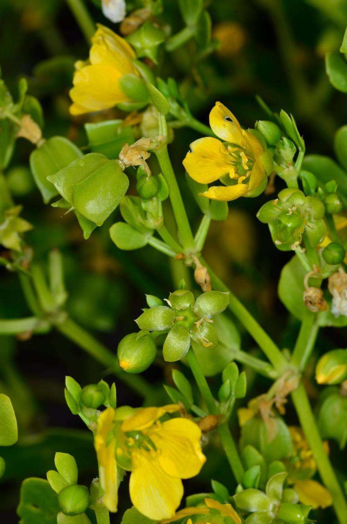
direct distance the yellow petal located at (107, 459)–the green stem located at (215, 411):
2 cm
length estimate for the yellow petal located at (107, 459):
1 cm
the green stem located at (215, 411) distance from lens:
12 cm
